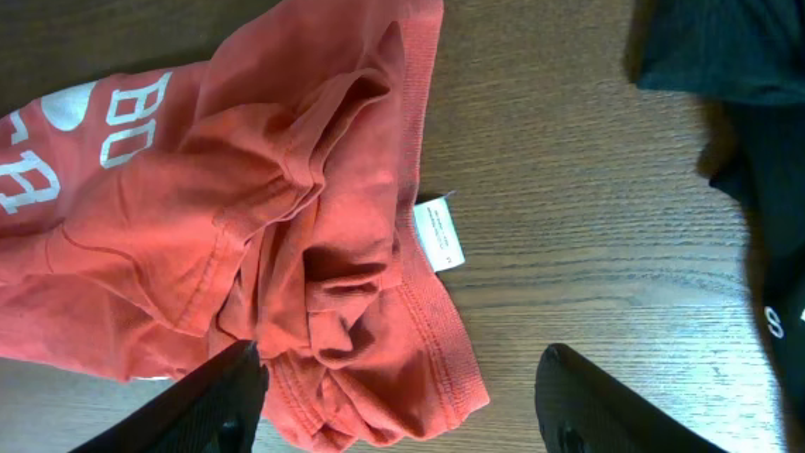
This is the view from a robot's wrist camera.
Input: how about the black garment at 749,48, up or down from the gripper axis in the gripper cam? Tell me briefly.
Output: Up, in the camera frame.
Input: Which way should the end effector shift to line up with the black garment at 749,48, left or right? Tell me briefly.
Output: Right, no doubt.
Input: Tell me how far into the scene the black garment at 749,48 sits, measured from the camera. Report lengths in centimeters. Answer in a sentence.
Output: I'd estimate 15.1 centimetres.
